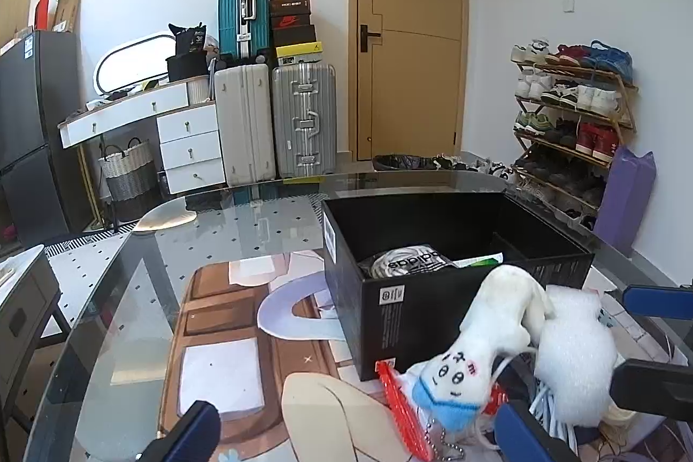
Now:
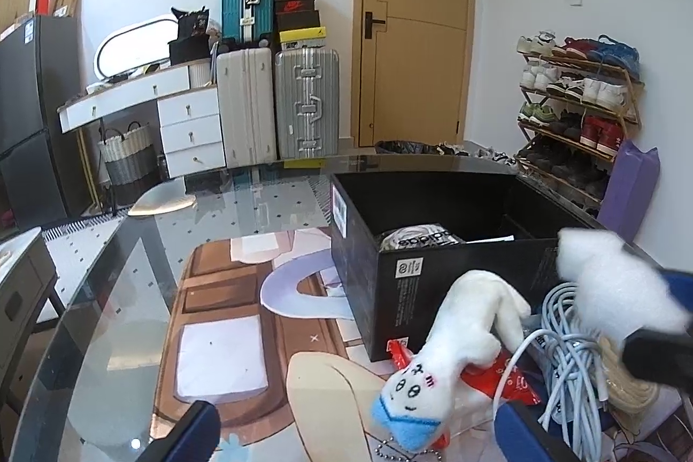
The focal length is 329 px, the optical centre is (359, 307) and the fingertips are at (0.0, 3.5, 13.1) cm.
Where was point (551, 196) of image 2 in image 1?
[542, 214]
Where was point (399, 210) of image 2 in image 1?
[389, 232]
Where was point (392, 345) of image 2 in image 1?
[380, 366]
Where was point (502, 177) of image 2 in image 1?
[491, 195]
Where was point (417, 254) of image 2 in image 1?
[399, 282]
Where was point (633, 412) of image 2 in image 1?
[618, 424]
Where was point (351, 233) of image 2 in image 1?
[339, 259]
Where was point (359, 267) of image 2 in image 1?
[347, 292]
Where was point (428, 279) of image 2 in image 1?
[412, 303]
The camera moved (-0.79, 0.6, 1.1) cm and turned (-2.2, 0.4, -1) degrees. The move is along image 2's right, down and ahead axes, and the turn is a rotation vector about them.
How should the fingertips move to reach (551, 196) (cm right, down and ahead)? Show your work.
In image 1: (542, 214)
Lens distortion: too large to triangulate
Depth ≈ 22.6 cm
Right of the camera ≈ 15.8 cm
Down from the camera ≈ -9.1 cm
Offset = (right, down, depth) − fingertips = (15.8, -9.1, 22.6) − (0.0, 3.5, 13.1) = (15.8, -12.6, 9.5) cm
Is that point where the fingertips would close? no
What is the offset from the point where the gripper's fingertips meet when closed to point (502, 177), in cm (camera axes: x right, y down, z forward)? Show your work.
In image 1: (491, 195)
Lens distortion: too large to triangulate
Depth ≈ 25.9 cm
Right of the camera ≈ 12.9 cm
Down from the camera ≈ -11.7 cm
Offset = (right, down, depth) − fingertips = (12.9, -11.7, 25.9) − (0.0, 3.5, 13.1) = (12.9, -15.2, 12.8) cm
Is that point where the fingertips would close? no
